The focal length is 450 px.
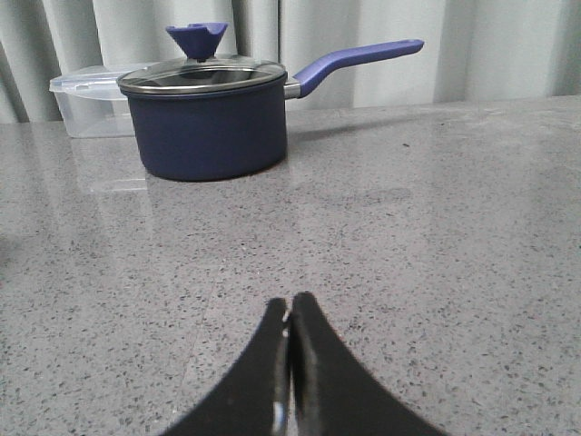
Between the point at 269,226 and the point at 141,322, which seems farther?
the point at 269,226

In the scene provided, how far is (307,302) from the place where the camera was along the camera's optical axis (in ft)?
0.355

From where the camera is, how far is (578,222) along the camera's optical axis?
12.66 inches

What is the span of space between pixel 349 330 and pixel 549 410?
0.301 feet

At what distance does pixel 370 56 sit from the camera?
50.4 cm

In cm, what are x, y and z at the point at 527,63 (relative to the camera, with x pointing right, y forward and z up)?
(34.3, 64.5, 20.6)

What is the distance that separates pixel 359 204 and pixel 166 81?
21.3cm

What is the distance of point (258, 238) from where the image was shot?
1.072 ft

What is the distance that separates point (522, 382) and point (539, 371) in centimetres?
1.2

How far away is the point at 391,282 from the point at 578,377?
0.330ft

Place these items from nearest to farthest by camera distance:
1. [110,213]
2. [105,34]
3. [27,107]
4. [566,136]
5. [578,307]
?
1. [578,307]
2. [110,213]
3. [566,136]
4. [105,34]
5. [27,107]

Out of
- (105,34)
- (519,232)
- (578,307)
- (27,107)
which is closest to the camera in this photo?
(578,307)

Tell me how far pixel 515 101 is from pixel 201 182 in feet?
1.579

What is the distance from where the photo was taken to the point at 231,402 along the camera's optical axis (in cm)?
6.9

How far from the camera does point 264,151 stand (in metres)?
0.443

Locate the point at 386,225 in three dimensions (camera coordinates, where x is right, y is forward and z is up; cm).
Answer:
(7.3, 33.2, -1.4)

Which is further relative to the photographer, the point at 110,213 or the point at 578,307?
the point at 110,213

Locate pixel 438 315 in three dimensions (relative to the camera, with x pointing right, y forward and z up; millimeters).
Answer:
(80, 239, -57)

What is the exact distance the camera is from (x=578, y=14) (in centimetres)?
61.8

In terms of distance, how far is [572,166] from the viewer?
0.416 metres

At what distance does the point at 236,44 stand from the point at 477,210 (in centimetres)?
45.2

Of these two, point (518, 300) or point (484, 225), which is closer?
point (518, 300)

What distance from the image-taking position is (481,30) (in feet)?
2.087
